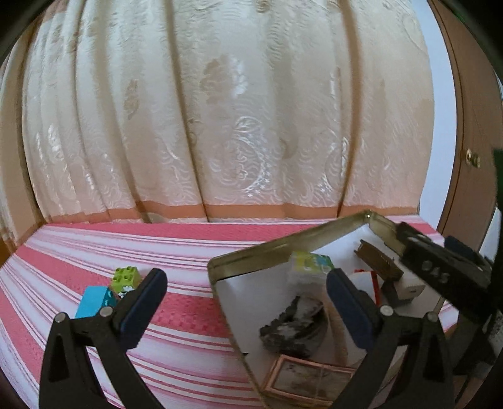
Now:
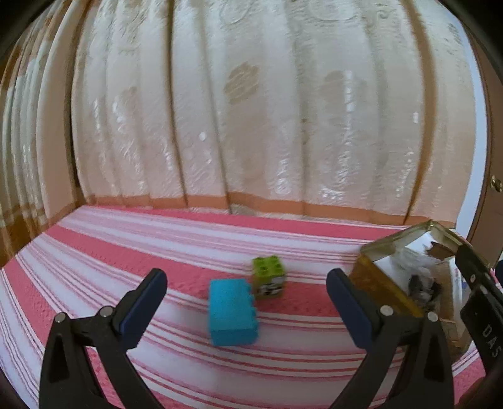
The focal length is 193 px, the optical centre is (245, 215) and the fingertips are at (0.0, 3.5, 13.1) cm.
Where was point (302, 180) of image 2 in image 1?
[195, 183]
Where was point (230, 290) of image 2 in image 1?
[100, 296]
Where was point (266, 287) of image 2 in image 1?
[121, 294]
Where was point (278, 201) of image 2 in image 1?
[177, 206]
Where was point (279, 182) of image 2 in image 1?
[172, 189]
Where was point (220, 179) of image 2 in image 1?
[126, 192]
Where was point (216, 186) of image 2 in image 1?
[123, 199]
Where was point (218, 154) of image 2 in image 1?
[121, 170]
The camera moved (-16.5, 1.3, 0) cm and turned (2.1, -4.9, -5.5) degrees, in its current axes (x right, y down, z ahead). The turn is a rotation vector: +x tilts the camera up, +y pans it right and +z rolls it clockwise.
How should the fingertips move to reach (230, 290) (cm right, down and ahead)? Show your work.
Same point in image 1: (100, 296)
Lens distortion: too large to triangulate
Depth by eye ≈ 17.6 cm
Right of the camera ≈ -1.5 cm
Down from the camera ≈ 7.3 cm
From the fingertips = (right, down, depth) − fingertips = (-1.5, 7.3, 17.6) − (0.0, 3.5, 13.1) = (-1.5, 3.8, 4.5) cm
Would closing now pinch that exact spot? no
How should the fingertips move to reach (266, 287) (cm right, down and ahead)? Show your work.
Same point in image 1: (121, 294)
Lens distortion: too large to triangulate
Depth by eye ≈ 19.3 cm
Right of the camera ≈ 2.2 cm
Down from the camera ≈ 7.6 cm
From the fingertips = (right, down, depth) − fingertips = (2.2, 7.6, 19.3) − (0.0, 3.5, 13.1) = (2.2, 4.1, 6.2) cm
Would closing now pinch that exact spot? no
